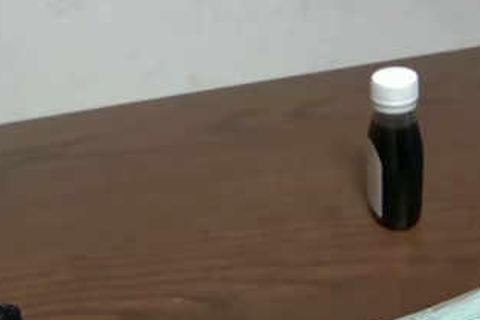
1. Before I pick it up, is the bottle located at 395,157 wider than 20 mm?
yep
